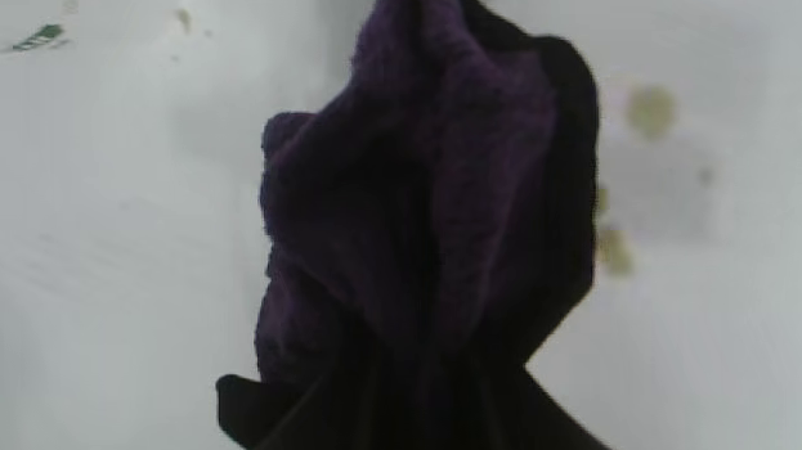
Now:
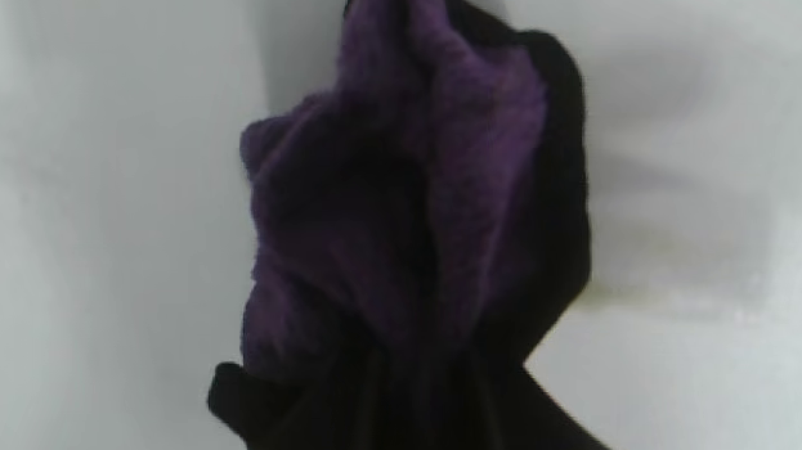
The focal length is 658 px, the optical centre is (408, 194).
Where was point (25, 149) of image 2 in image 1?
[178, 215]
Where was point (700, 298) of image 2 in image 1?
[611, 293]
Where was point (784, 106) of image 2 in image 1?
[645, 158]
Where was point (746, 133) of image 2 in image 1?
[624, 177]
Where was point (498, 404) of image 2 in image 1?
on the gripper
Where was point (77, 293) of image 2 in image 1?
[208, 313]
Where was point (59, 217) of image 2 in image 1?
[198, 260]
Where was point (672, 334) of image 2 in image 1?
[596, 321]
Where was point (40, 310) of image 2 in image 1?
[183, 327]
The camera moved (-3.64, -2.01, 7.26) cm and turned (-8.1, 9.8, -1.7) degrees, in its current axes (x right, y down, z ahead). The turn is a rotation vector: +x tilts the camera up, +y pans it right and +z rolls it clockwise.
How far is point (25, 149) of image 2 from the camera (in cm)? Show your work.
Match in image 1: (178, 215)
Lens distortion: small
Without the rotation = (178, 215) rotated by (8.1, -9.8, 1.7) degrees = (41, 110)
Disparity in y = 110 - 149 = -39 px
Pixels from centre = 110 - 194 = -84 px
Depth = (focal length * move down - pixels from centre * move ahead) / disparity = (658 * (-2.01) - (-84) * 7.26) / (-39) = (-1322.58 - (-609.84)) / (-39) = -712.74 / (-39) = 18.3 cm
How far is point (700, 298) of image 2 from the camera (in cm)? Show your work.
Match in image 1: (611, 293)
Lens distortion: small
Without the rotation = (611, 293) rotated by (8.1, -9.8, 1.7) degrees = (490, 201)
Disparity in x = 490 - 700 = -210 px
Pixels from centre = 490 - 408 = 82 px
Depth = (focal length * move right - pixels from centre * move ahead) / disparity = (658 * (-3.64) - 82 * 7.26) / (-210) = (-2395.12 - 595.32) / (-210) = -2990.44 / (-210) = 14.2 cm
